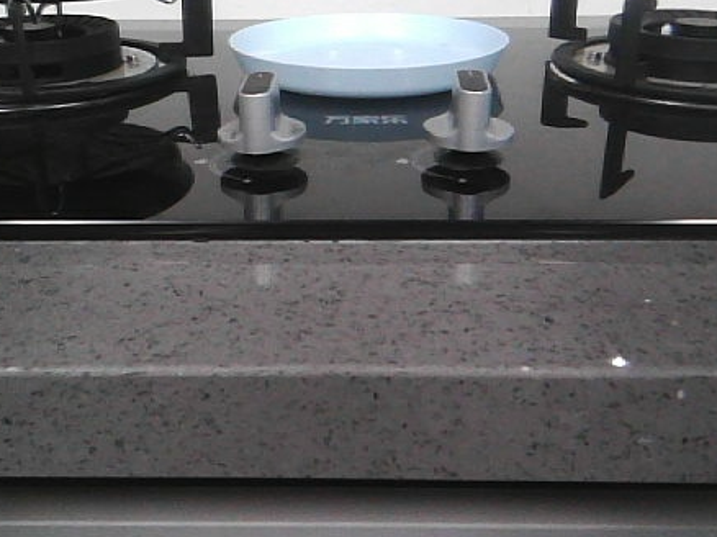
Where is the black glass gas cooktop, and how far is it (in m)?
(364, 169), 0.848 m
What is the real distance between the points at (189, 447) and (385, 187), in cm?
62.8
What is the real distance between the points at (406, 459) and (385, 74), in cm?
26.2
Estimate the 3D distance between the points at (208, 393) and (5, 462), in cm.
6.9
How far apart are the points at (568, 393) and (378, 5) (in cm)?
60.8
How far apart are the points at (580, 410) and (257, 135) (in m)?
0.182
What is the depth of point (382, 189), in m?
0.856
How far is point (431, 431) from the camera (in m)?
0.241
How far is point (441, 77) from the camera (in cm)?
46.1
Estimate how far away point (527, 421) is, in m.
0.239
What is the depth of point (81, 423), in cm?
24.2
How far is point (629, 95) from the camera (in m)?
0.465
